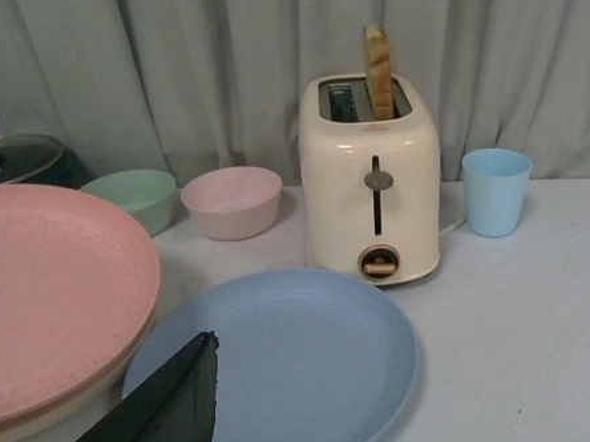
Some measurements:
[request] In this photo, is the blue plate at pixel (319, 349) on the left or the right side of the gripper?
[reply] left
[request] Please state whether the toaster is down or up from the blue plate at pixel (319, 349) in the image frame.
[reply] up
